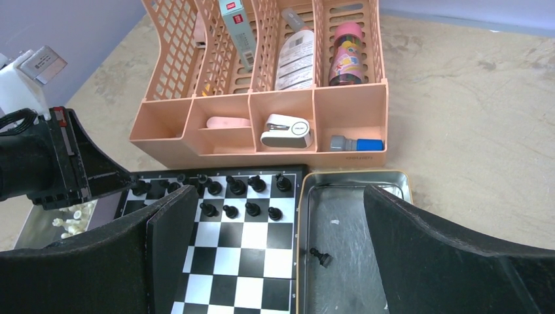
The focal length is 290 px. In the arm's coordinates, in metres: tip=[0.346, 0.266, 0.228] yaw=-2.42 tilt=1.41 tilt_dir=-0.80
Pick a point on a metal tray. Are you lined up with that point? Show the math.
Metal tray: at (340, 288)
Where the gripper would land if lowered vertically: (327, 258)
Offset right in the picture ≈ 0.010 m
Offset up in the picture ≈ -0.029 m
Picture right, in the arm's axes = (cos(yaw), sin(yaw)) = (cos(-2.42), sin(-2.42)) = (-0.751, -0.661)
Picture up, in the arm's axes = (-sin(yaw), cos(yaw)) = (0.661, -0.751)
Move = offset right × picture right + offset up × picture up = 0.010 × (-0.751, -0.661) + (-0.029) × (0.661, -0.751) = (-0.027, 0.015) m
Target = tip + move = (0.346, 0.266) + (-0.027, 0.015) = (0.319, 0.281) m
Distance to move = √((-0.027)² + 0.015²) = 0.031 m
Lined up (within 0.02 m)? 0.031 ≥ 0.02, so no
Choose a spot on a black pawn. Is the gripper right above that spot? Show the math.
Black pawn: at (230, 209)
Where the gripper would land if lowered vertically: (327, 258)
Offset right in the picture ≈ -0.114 m
Offset up in the picture ≈ 0.061 m
Picture right, in the arm's axes = (cos(yaw), sin(yaw)) = (cos(-2.42), sin(-2.42)) = (-0.751, -0.661)
Picture up, in the arm's axes = (-sin(yaw), cos(yaw)) = (0.661, -0.751)
Move = offset right × picture right + offset up × picture up = -0.114 × (-0.751, -0.661) + 0.061 × (0.661, -0.751) = (0.126, 0.030) m
Target = tip + move = (0.346, 0.266) + (0.126, 0.030) = (0.472, 0.296) m
Distance to move = √(0.126² + 0.030²) = 0.130 m
Lined up (within 0.02 m)? 0.130 ≥ 0.02, so no
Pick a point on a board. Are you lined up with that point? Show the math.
Board: at (237, 277)
Where the gripper would land if lowered vertically: (327, 258)
Offset right in the picture ≈ -0.104 m
Offset up in the picture ≈ -0.017 m
Picture right, in the arm's axes = (cos(yaw), sin(yaw)) = (cos(-2.42), sin(-2.42)) = (-0.751, -0.661)
Picture up, in the arm's axes = (-sin(yaw), cos(yaw)) = (0.661, -0.751)
Move = offset right × picture right + offset up × picture up = -0.104 × (-0.751, -0.661) + (-0.017) × (0.661, -0.751) = (0.067, 0.082) m
Target = tip + move = (0.346, 0.266) + (0.067, 0.082) = (0.413, 0.348) m
Distance to move = √(0.067² + 0.082²) = 0.106 m
Lined up (within 0.02 m)? 0.106 ≥ 0.02, so no
